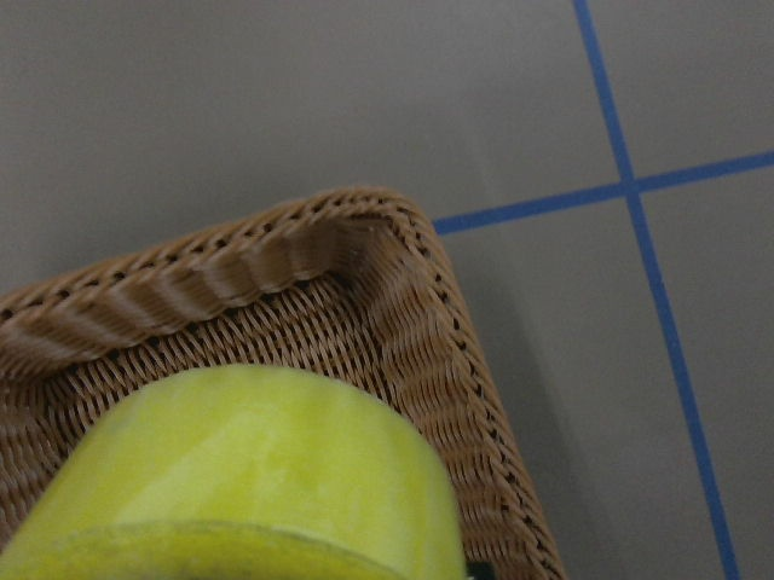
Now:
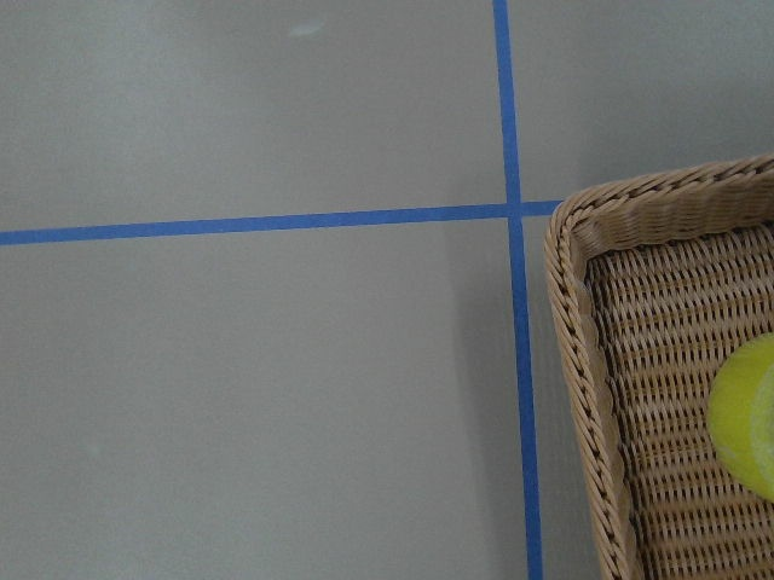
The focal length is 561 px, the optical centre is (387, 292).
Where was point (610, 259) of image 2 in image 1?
[73, 375]
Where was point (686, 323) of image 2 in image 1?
hidden
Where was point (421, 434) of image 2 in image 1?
out of view
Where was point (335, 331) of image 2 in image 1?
out of view
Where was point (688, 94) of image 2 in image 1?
[164, 148]
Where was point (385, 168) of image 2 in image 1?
out of view
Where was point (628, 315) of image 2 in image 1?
hidden
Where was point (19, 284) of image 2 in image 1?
out of view
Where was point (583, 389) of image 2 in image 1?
out of view
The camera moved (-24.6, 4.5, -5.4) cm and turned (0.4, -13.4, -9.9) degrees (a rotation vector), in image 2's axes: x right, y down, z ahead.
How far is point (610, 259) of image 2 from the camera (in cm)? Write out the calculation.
In image 1: (73, 375)
Lens distortion: small
Corrected for the turn = (73, 375) rotated by (-0.4, 13.4, 9.9) degrees = (219, 332)
Disparity in x = 219 − 610 = -391 px
Pixels from centre = 219 − 387 = -168 px
Depth = (focal length × move right − pixels from centre × move ahead) ÷ disparity = (561 × (-24.6) − (-168) × (-5.4)) ÷ (-391) = (-13800.6 − 907.2) ÷ (-391) = -14707.8 ÷ (-391) = 37.6 cm
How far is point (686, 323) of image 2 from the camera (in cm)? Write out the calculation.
In image 1: hidden, so can't triangulate
Depth by eye ≈ 36.6 cm
